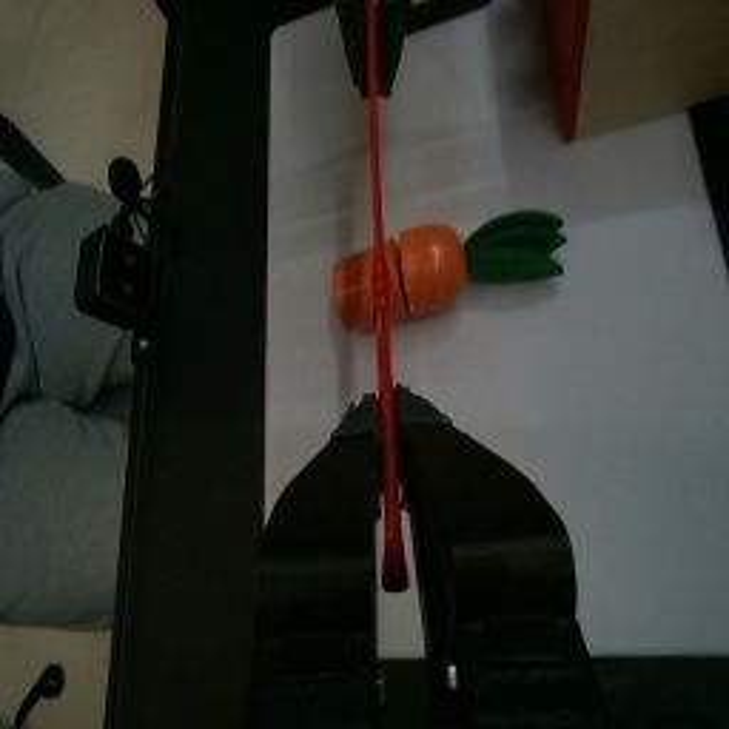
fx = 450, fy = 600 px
- Please verify whether the lens is less than 500 mm from the point at <716, 234>. Return a boolean.
- True
- Which one is closer up, the point at <286, 394> or the point at <562, 334>?
- The point at <562, 334>.
- how much further back is the point at <431, 340> compared to the point at <710, 676>
Roughly is fine.
- Approx. 81 mm.
- For this image, determine the depth of the point at <340, 177>. Roughly is fine.
- Approx. 335 mm.
- Roughly how far is the point at <431, 340> from the point at <562, 334> in the actual scene? Roughly is fine.
- Approx. 76 mm.
